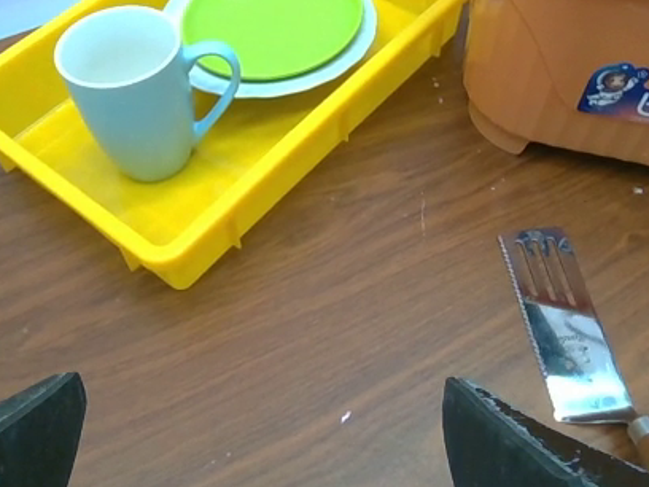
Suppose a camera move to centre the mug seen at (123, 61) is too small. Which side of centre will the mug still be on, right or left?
left
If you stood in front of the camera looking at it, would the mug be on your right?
yes
